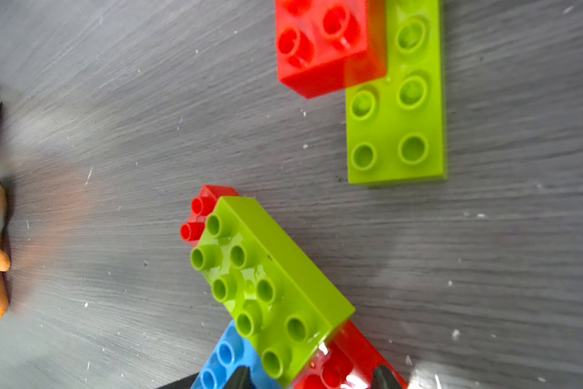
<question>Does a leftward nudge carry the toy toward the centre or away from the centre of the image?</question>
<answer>toward the centre</answer>
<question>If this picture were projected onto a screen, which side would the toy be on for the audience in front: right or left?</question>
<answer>right</answer>
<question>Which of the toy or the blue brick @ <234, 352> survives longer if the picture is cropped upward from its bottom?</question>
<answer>the toy</answer>
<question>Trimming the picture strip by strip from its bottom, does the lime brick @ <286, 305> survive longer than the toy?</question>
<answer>no</answer>
